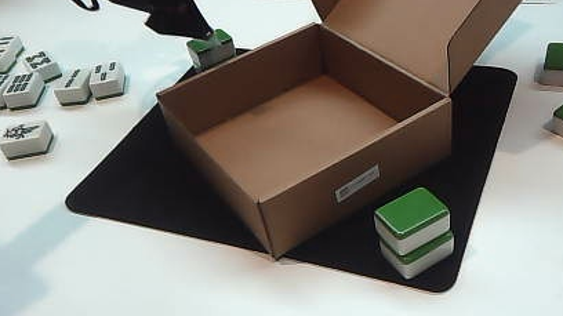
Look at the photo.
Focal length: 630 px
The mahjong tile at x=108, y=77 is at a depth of 71 centimetres.
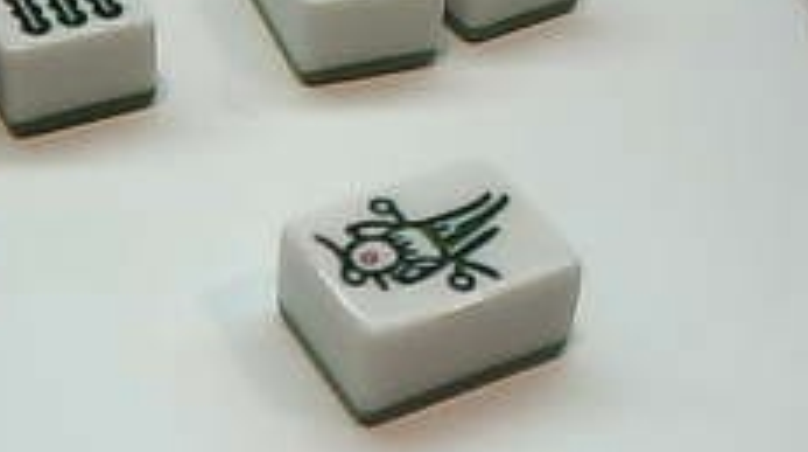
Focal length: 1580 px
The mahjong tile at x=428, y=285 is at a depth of 26 centimetres.
